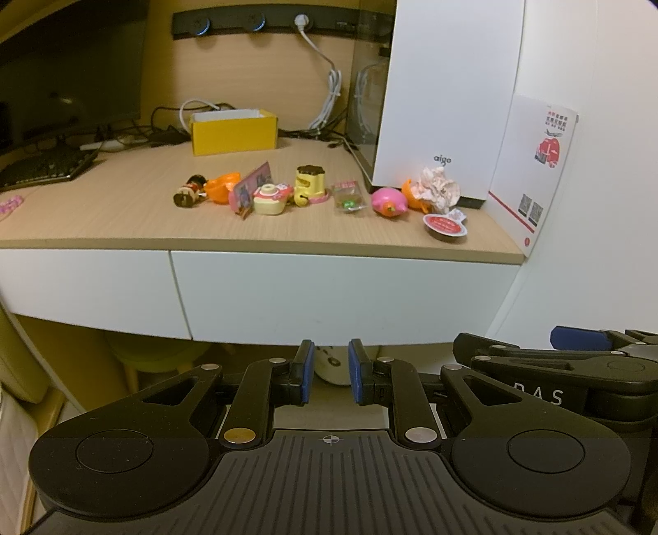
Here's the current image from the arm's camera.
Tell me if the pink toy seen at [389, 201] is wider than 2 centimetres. yes
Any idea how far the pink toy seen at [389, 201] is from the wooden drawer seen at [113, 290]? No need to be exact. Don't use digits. forty-two centimetres
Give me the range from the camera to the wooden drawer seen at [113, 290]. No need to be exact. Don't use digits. thirty-seven centimetres
